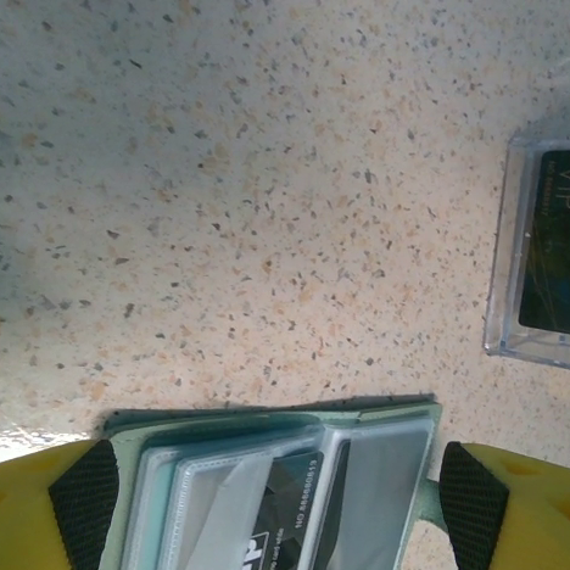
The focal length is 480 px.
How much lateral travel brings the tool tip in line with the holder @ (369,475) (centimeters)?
3.8 centimeters right
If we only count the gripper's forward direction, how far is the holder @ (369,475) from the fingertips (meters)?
0.073 meters
